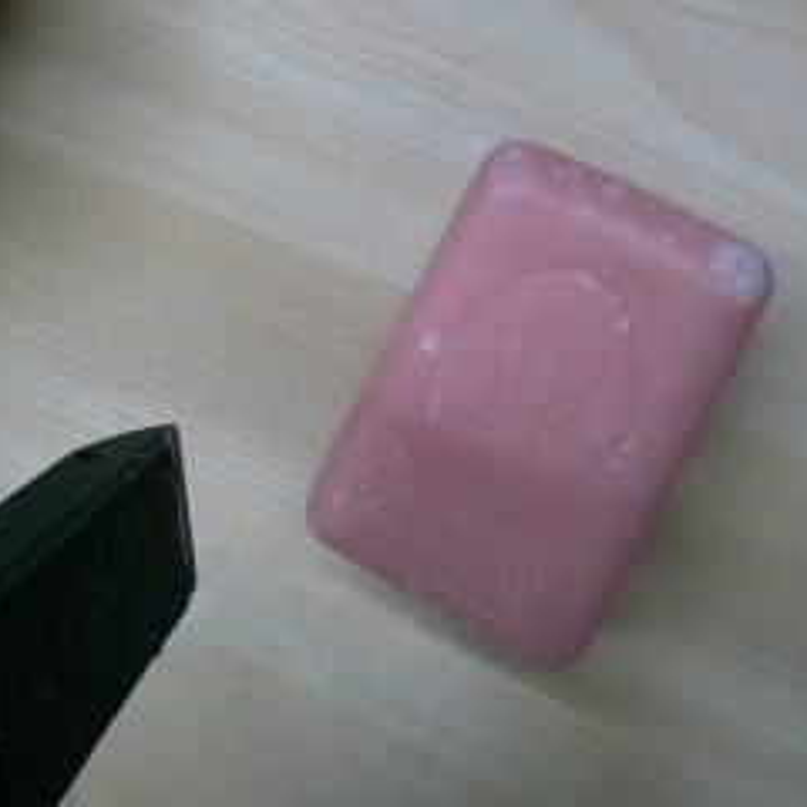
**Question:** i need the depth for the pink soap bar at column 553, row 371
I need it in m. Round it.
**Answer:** 0.11 metres, roughly.

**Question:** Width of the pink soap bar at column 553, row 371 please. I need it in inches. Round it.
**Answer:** Something like 2 inches.

